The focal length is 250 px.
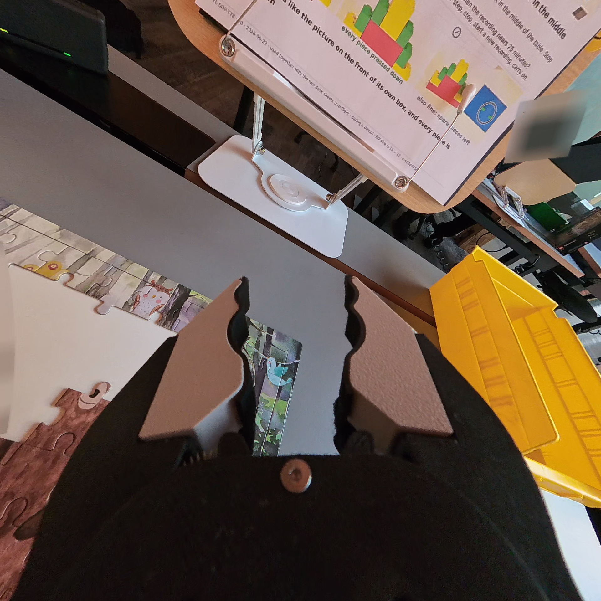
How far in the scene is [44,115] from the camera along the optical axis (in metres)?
0.255

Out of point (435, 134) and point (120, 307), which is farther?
point (435, 134)

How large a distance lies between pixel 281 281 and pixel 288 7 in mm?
234

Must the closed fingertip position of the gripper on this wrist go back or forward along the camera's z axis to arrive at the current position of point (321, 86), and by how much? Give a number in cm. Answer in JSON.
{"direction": "forward", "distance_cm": 7.3}

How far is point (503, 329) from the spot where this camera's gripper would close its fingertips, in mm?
295

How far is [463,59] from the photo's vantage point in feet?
0.712

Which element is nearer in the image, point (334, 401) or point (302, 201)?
point (334, 401)

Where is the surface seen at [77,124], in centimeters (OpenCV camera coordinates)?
(-23.8, -18.8, 26.9)

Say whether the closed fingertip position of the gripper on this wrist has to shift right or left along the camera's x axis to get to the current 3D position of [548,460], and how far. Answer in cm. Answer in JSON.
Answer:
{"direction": "right", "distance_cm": 35.7}

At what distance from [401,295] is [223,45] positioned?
0.365 metres

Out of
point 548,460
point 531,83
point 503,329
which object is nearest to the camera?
point 531,83

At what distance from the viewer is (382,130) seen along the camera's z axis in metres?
0.241

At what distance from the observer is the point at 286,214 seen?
0.364 metres

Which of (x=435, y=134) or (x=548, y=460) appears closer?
(x=435, y=134)

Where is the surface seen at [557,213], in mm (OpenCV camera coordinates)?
(1771, -600, 1741)

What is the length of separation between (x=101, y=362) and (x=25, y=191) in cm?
16.3

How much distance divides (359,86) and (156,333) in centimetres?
27.7

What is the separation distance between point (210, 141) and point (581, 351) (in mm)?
643

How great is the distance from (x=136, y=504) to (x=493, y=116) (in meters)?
0.353

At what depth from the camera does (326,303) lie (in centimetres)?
31.7

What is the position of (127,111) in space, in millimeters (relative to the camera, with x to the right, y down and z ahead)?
(-217, -237, 317)

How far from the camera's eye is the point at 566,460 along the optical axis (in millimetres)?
348

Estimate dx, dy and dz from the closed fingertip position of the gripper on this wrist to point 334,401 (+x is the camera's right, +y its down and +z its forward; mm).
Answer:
(35, 113, 97)

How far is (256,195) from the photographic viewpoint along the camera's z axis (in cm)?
35.3

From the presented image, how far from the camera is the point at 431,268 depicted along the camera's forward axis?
0.517 metres

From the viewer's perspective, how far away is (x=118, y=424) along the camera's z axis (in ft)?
0.208

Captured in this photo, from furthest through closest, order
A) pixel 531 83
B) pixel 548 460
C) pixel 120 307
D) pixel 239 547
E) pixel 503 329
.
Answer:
1. pixel 548 460
2. pixel 503 329
3. pixel 531 83
4. pixel 120 307
5. pixel 239 547
